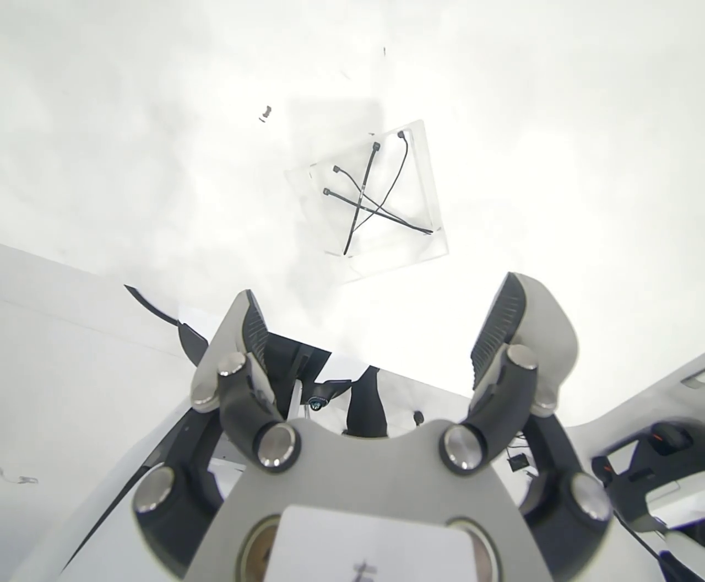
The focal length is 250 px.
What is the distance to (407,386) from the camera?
1.358 meters

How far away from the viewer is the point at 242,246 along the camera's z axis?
23.1 centimetres

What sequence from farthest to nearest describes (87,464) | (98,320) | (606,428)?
(87,464) > (606,428) > (98,320)

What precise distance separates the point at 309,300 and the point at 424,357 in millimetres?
154

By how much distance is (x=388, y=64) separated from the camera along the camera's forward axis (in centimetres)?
16.3

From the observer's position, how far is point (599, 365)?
299 millimetres

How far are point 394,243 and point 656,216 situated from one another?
22.3 cm

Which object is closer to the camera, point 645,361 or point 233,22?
point 233,22

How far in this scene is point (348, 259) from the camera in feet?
0.775

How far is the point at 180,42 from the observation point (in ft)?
0.523

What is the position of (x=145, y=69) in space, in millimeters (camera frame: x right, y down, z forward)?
(-156, -138, 167)

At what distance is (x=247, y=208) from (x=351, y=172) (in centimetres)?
9.7

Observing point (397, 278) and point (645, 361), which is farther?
point (645, 361)

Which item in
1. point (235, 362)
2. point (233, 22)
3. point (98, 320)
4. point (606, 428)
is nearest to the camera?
point (235, 362)

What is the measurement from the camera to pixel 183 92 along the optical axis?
173mm

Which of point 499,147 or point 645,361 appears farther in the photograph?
point 645,361

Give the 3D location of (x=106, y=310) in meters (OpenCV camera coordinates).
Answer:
(-1.219, 0.172, 1.118)

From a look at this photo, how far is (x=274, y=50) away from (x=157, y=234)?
186mm

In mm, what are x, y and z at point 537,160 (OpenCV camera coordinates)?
(127, -86, 190)

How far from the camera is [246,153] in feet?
0.628

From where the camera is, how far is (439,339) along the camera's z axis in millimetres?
285

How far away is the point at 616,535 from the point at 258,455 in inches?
146.53

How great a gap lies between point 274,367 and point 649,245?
73.5 cm
